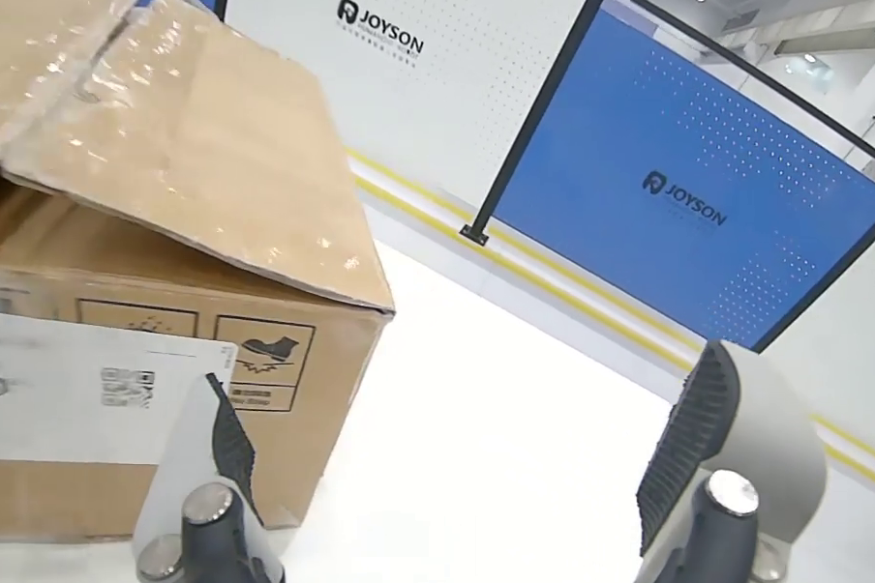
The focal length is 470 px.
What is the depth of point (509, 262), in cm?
221.1
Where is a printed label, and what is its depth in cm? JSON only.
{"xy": [92, 312], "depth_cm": 15.3}
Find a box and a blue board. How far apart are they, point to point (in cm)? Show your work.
Box: at (183, 206), depth ≈ 17.0 cm
Blue board: at (651, 174), depth ≈ 201.6 cm
Gap across the image ≈ 105.6 cm
Depth gap = 201.6 − 17.0 = 184.6 cm
Straight-line distance = √(gap across the image² + depth gap²) = √(105.6² + 184.6²) = 212.7 cm
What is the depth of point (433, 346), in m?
0.451
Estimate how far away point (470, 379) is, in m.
0.437
